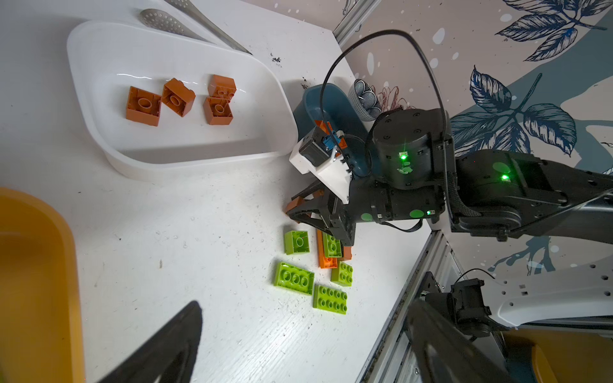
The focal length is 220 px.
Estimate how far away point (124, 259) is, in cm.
21.9
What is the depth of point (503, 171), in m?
0.212
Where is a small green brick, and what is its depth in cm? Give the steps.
Pixel: (297, 238)
Edges: (284, 243), (308, 241)
Size in the image = sqrt((308 - 284)**2 + (243 - 241)**2) = 24 px
True size ~ 3.9 cm
Depth = focal length * true size / size in the image = 220 * 3.9 / 24 = 35.8 cm
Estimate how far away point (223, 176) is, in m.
0.314
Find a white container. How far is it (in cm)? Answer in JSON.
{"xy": [120, 56], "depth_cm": 24.9}
